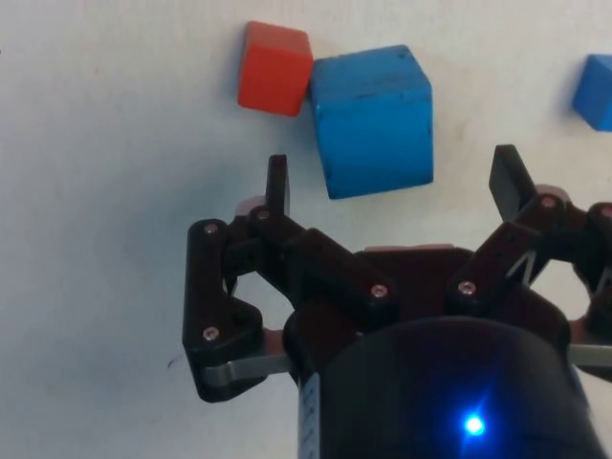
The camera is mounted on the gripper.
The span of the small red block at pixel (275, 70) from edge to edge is three centimetres.
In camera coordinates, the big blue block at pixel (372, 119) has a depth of twenty-five centimetres.
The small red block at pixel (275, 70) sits twenty-five centimetres from the camera.
